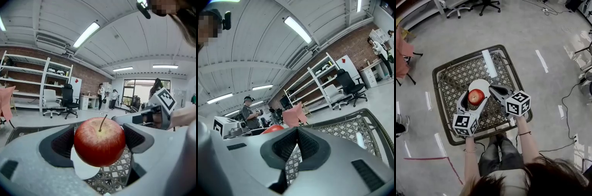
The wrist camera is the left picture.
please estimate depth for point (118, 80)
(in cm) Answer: ~492.3 cm.
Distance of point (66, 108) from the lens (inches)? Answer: ~88.3 in.
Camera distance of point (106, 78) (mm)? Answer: ~4754 mm.
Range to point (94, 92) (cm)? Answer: ~401.4 cm.
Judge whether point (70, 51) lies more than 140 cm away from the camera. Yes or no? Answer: Yes.
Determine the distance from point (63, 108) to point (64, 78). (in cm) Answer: ~134.5 cm.
